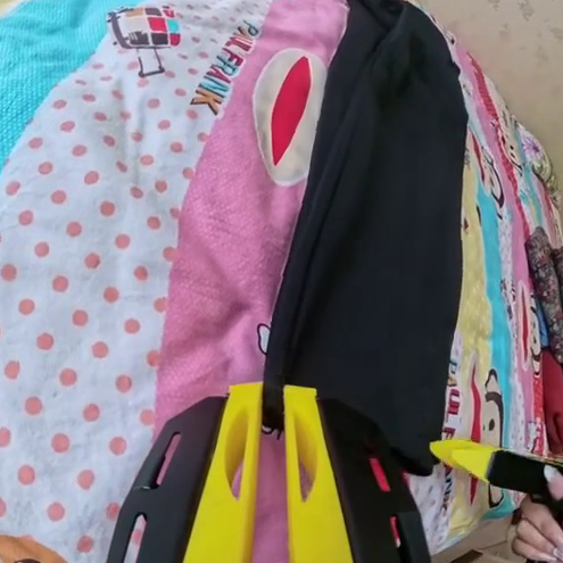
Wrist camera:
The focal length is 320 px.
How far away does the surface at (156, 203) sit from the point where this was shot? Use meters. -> 0.175 m
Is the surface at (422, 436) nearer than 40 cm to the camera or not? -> yep
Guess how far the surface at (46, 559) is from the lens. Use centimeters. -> 7.3 cm
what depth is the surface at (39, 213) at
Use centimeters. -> 13.4 cm
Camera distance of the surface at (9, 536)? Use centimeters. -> 7.0 cm
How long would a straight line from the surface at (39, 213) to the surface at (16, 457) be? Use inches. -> 4.4 in
